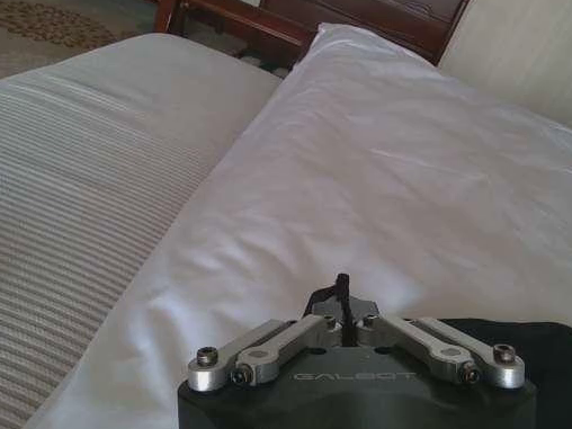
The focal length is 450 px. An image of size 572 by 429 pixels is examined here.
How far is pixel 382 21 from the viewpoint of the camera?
258.4cm

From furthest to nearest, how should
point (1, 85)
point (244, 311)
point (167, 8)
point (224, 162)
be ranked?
point (167, 8)
point (1, 85)
point (224, 162)
point (244, 311)

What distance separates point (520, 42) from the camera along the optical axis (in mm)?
2893

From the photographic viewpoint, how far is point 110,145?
0.720m

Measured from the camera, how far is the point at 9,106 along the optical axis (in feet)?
2.373

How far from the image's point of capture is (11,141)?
651 mm

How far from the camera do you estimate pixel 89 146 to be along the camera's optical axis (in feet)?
2.290

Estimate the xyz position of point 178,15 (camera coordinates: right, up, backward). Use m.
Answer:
(-0.321, 0.600, -1.347)

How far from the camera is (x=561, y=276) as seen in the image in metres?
0.464

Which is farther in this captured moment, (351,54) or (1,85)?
(351,54)

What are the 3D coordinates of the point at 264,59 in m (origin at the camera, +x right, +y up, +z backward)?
(-0.133, 0.962, -2.749)

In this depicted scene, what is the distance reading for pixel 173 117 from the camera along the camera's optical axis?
863mm

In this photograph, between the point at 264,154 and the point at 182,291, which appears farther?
the point at 264,154

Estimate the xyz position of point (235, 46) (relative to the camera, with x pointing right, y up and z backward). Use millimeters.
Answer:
(-331, 1122, -2978)

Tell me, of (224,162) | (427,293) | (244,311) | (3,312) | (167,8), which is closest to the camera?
(244,311)

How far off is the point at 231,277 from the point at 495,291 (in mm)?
244

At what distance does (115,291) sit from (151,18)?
2808mm

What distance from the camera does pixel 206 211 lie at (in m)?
0.407

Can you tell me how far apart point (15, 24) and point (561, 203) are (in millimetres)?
2408

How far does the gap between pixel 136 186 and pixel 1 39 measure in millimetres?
1799

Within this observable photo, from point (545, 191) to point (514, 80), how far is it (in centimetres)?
279.2

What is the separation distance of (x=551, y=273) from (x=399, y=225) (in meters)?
0.183

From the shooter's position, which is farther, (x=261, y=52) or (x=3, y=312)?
(x=261, y=52)
